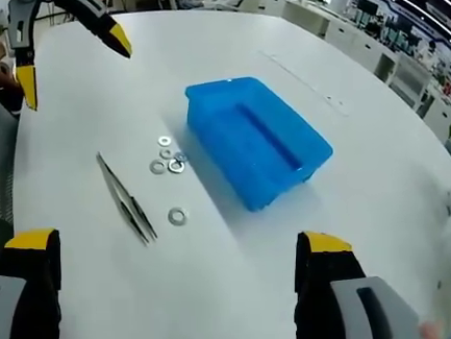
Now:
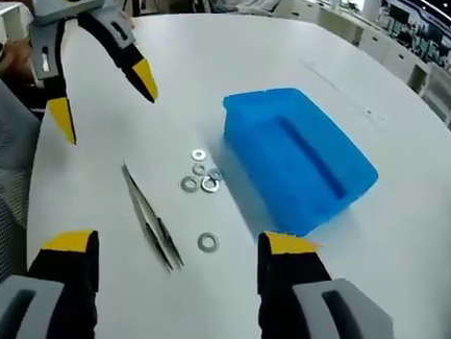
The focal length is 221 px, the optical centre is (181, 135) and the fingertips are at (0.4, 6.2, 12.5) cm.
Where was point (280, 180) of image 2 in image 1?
[239, 157]
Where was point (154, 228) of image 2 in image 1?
[129, 207]
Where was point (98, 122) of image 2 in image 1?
[71, 114]
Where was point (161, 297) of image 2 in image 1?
[140, 269]
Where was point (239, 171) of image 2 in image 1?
[202, 153]
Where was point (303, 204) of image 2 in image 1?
[263, 180]
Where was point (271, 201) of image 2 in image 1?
[233, 179]
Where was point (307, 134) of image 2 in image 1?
[265, 118]
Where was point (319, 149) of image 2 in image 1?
[276, 131]
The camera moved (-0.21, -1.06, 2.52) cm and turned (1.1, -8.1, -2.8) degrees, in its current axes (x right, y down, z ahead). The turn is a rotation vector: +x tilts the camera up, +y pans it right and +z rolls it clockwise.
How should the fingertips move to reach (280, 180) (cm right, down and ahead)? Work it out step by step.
Match in image 1: (239, 157)
Lens distortion: too large to triangulate
Depth ≈ 17.2 cm
Right of the camera ≈ 8.5 cm
Down from the camera ≈ 3.9 cm
Offset = (right, down, depth) - fingertips = (8.5, 3.9, 17.2) - (0.4, 6.2, 12.5) = (8.1, -2.3, 4.7) cm
Between the fingers? no
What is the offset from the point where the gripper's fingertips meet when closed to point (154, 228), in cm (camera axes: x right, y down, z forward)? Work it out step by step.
Match in image 1: (129, 207)
Lens distortion: too large to triangulate
Depth ≈ 18.4 cm
Right of the camera ≈ -2.4 cm
Down from the camera ≈ 8.4 cm
Offset = (right, down, depth) - fingertips = (-2.4, 8.4, 18.4) - (0.4, 6.2, 12.5) = (-2.8, 2.2, 5.9) cm
Between the fingers? no
